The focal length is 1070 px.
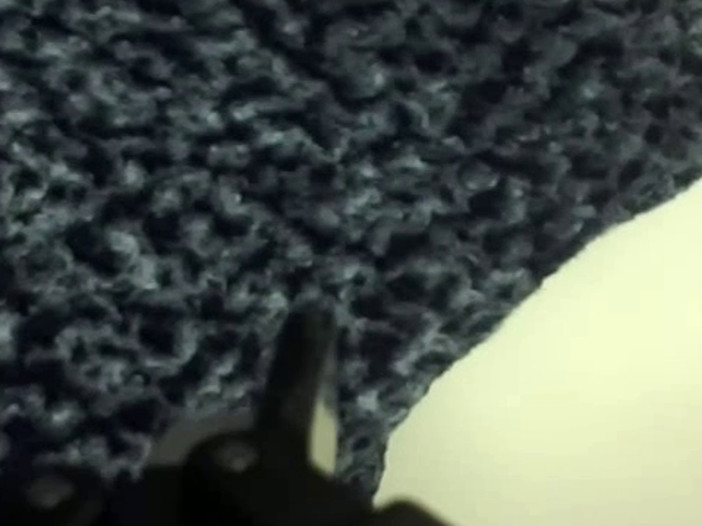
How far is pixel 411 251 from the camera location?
0.243 m

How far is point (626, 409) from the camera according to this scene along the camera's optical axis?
13.35 inches

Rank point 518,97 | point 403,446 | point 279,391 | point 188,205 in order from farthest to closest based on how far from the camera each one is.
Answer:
point 403,446 > point 188,205 > point 518,97 > point 279,391

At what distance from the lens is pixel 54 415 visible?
0.842 ft

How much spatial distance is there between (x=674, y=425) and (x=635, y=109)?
14.8cm

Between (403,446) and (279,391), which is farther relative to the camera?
(403,446)

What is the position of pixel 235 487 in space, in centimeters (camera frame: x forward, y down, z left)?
(11.0, 2.2, 1.1)

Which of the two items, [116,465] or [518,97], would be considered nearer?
[518,97]

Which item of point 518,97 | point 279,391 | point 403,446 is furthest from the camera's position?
point 403,446

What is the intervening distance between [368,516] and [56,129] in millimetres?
177

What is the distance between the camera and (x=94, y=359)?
0.842ft

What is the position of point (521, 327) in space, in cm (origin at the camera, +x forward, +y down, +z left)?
(32.3, 1.9, -5.1)

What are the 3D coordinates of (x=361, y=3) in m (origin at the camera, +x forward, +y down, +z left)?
(0.217, -0.053, -0.002)

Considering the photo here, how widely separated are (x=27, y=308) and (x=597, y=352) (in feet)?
0.552

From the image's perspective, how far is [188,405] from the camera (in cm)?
25.5

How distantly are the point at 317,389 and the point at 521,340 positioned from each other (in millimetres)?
198

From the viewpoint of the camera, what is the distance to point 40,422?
25.7 centimetres

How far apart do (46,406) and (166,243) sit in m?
0.047

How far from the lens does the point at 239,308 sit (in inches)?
9.92

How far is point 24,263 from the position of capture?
259 millimetres

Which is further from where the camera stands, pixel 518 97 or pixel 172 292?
pixel 172 292

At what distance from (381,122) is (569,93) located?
41 millimetres

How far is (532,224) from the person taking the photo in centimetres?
23.9
